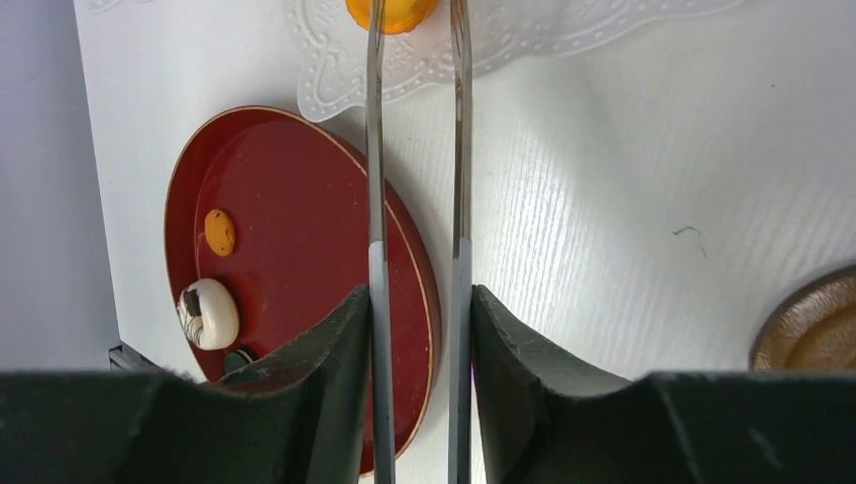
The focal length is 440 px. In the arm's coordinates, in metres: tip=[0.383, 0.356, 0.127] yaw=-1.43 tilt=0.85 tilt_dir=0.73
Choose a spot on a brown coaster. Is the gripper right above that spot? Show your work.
Brown coaster: pixel (807, 337)
Going straight down, the gripper lands at: (533, 237)
Offset right in the picture ≈ 0.122 m
Offset up in the picture ≈ -0.028 m
Picture right, in the arm's axes = (cos(yaw), sin(yaw)) = (cos(-1.43), sin(-1.43)) = (0.140, -0.990)
Picture up, in the arm's axes = (-sin(yaw), cos(yaw)) = (0.990, 0.140)
Move = offset right × picture right + offset up × picture up = 0.122 × (0.140, -0.990) + (-0.028) × (0.990, 0.140) = (-0.011, -0.125) m
Goal = tip + move = (0.383, 0.356) + (-0.011, -0.125) = (0.372, 0.231) m
Distance to move = √((-0.011)² + (-0.125)²) = 0.125 m
Lined up (within 0.02 m)? 0.125 ≥ 0.02, so no
